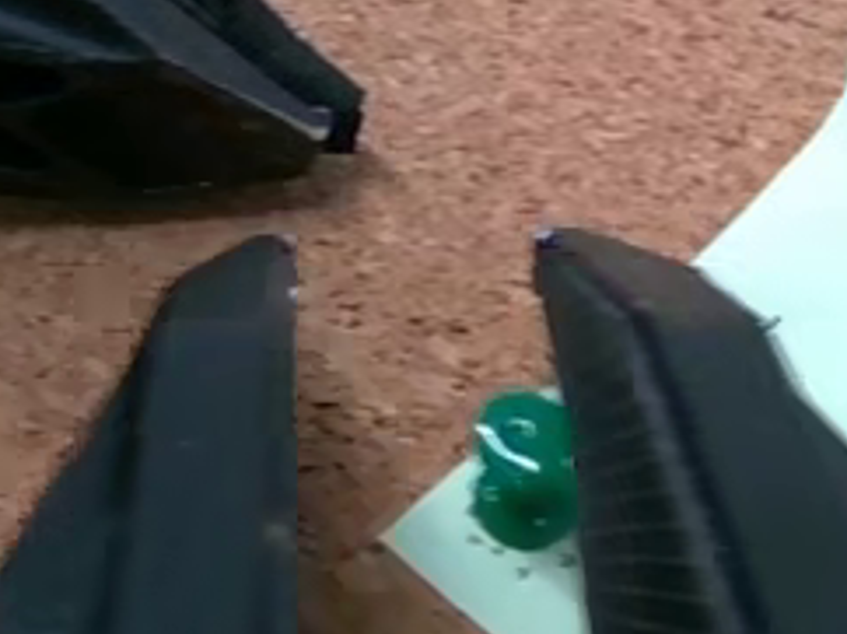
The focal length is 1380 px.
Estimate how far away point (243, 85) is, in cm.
11.8
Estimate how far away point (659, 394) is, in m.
0.077
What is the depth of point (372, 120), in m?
0.136
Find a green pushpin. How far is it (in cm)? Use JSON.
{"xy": [523, 467], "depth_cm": 9.6}
